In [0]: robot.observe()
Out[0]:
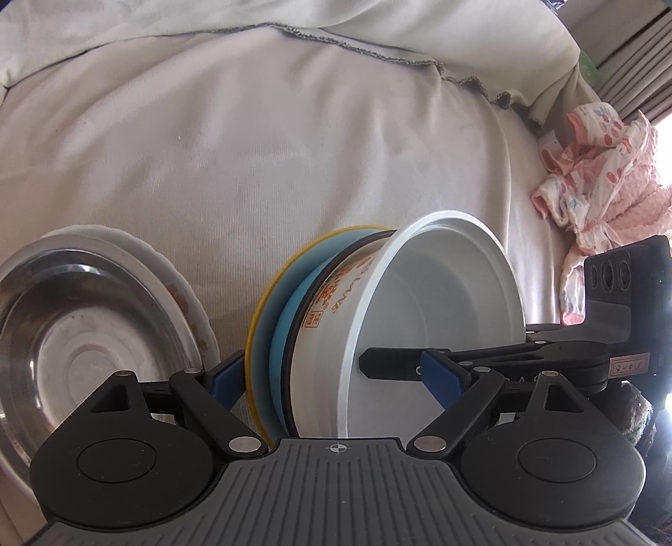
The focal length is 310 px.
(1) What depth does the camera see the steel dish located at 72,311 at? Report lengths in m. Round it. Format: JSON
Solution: {"result_m": 0.16}
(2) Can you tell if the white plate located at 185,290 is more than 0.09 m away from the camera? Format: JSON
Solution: {"result": true}
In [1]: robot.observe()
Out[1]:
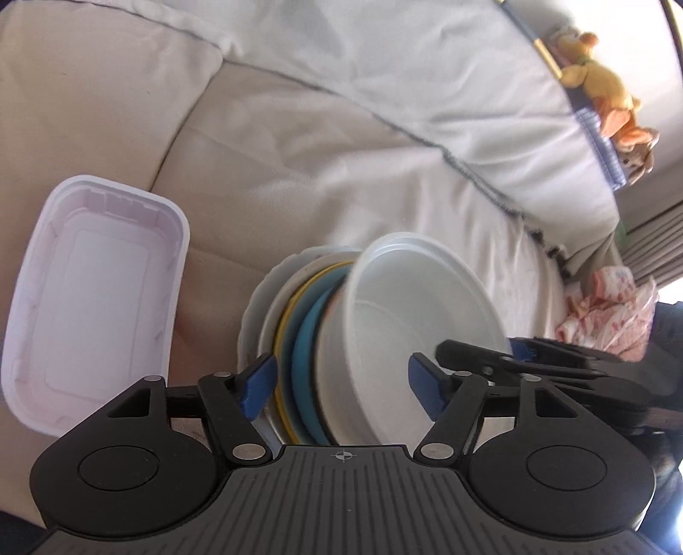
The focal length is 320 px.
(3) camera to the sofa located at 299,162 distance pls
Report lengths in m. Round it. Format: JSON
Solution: {"result_m": 0.32}
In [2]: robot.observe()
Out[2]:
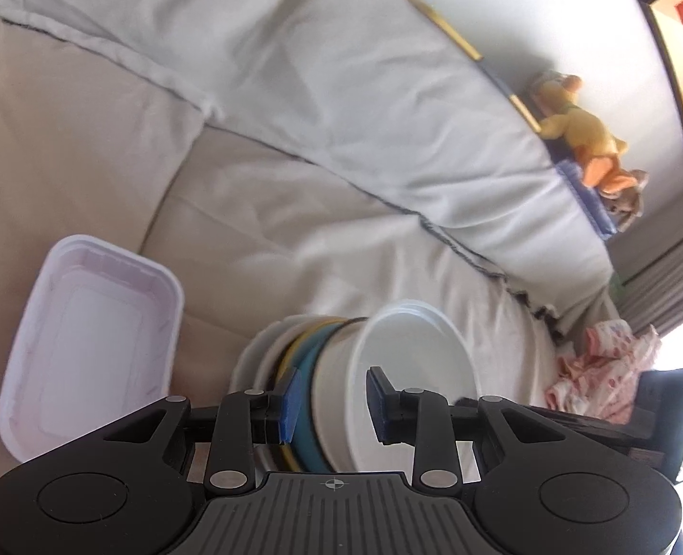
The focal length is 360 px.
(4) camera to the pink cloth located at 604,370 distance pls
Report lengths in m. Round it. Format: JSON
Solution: {"result_m": 0.74}
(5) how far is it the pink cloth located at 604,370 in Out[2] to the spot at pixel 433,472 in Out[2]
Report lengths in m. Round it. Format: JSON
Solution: {"result_m": 0.99}
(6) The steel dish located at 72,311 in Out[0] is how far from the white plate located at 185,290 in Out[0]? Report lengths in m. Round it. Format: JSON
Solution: {"result_m": 0.10}
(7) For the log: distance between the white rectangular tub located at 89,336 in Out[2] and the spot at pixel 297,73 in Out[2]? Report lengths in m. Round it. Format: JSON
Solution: {"result_m": 0.42}
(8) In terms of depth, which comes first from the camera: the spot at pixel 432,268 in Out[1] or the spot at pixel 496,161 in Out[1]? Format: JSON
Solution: {"result": "spot at pixel 432,268 in Out[1]"}
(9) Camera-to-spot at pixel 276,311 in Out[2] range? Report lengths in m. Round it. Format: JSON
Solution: {"result_m": 0.34}
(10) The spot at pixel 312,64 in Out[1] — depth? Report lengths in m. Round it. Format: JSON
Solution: {"result_m": 0.39}
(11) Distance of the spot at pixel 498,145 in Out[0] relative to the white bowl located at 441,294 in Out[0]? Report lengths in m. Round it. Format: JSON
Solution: {"result_m": 0.40}
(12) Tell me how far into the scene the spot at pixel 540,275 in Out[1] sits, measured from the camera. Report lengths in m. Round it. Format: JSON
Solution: {"result_m": 0.63}
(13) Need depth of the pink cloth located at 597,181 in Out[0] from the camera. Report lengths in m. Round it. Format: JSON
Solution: {"result_m": 0.47}
